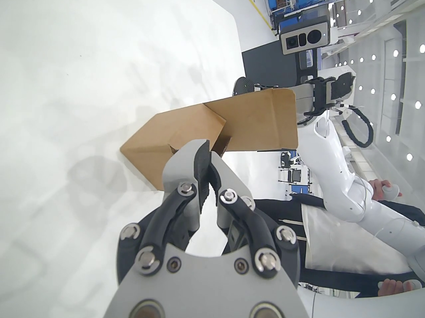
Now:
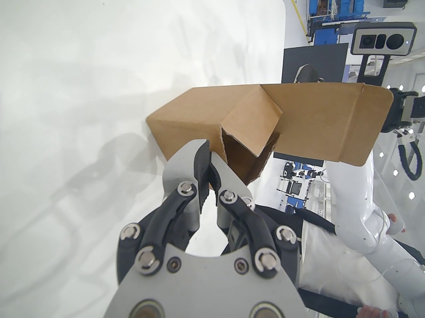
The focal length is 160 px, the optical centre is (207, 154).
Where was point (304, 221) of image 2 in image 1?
[302, 205]
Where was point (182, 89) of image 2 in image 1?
[146, 117]
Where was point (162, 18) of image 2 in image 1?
[116, 69]
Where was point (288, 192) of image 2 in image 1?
[290, 181]
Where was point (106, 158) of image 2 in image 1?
[93, 186]
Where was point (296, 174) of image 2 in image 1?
[293, 162]
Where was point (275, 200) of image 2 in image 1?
[280, 191]
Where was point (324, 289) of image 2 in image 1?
[335, 265]
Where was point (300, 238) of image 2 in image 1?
[301, 223]
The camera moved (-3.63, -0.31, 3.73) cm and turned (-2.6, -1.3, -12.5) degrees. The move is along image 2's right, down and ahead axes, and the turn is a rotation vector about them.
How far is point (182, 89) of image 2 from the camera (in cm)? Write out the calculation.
In image 1: (146, 117)
Lens distortion: small
Without the rotation = (146, 117) rotated by (2.6, 1.3, 12.5) degrees = (160, 98)
Shift in x = 160 - 182 = -22 px
Pixels from centre = 160 - 207 = -47 px
Depth = (focal length * move right - pixels from centre * move ahead) / shift = (160 * (-3.63) - (-47) * 3.73) / (-22) = (-580.8 - (-175.31)) / (-22) = -405.49 / (-22) = 18.4 cm
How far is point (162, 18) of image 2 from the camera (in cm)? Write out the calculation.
In image 1: (116, 69)
Lens distortion: too large to triangulate
Estimated depth ~ 13.9 cm
